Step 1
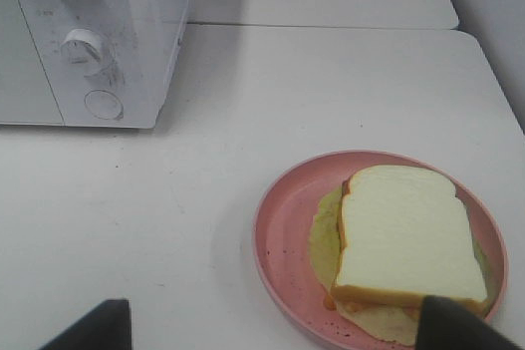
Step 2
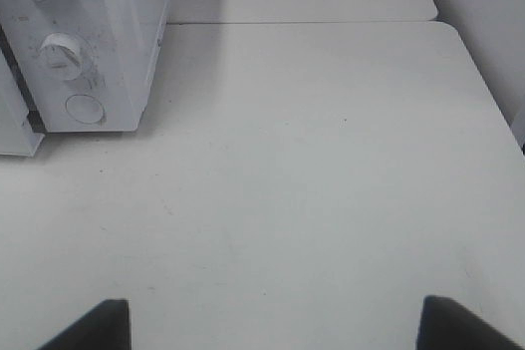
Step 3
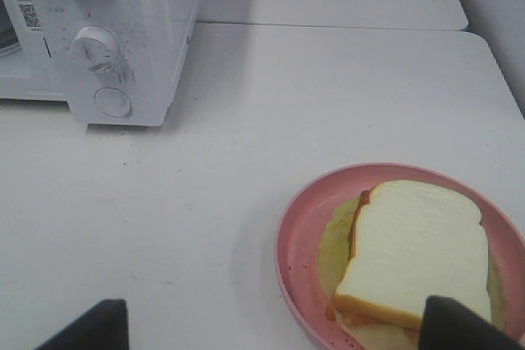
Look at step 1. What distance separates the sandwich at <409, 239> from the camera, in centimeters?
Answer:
Looks like 38.3 centimeters.
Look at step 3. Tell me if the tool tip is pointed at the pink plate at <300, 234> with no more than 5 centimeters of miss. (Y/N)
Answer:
N
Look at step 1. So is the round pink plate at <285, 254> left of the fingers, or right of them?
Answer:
The round pink plate at <285, 254>? right.
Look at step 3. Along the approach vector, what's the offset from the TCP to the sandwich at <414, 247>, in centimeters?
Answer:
About 23.8 centimeters along the axis.
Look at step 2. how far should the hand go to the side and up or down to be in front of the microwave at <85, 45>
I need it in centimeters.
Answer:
15.9 centimeters left and 4.5 centimeters up, roughly.
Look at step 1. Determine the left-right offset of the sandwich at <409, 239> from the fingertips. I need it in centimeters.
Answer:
10.9 centimeters right, more or less.
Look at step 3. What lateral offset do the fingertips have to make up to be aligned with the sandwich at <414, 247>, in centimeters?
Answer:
11.1 centimeters right, more or less.
